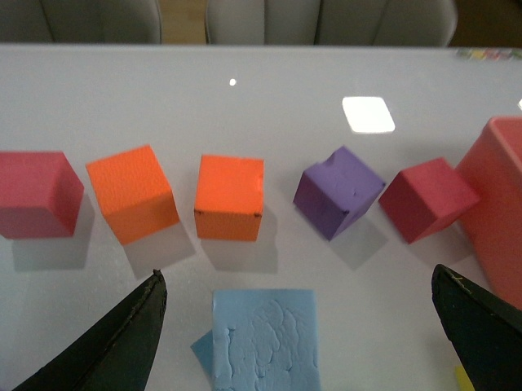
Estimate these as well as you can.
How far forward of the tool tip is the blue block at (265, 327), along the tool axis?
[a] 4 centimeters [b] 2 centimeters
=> a
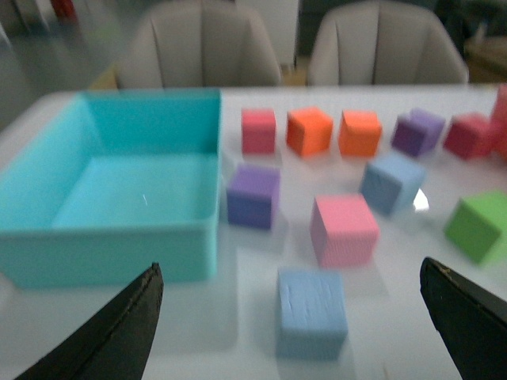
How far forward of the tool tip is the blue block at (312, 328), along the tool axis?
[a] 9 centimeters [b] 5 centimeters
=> a
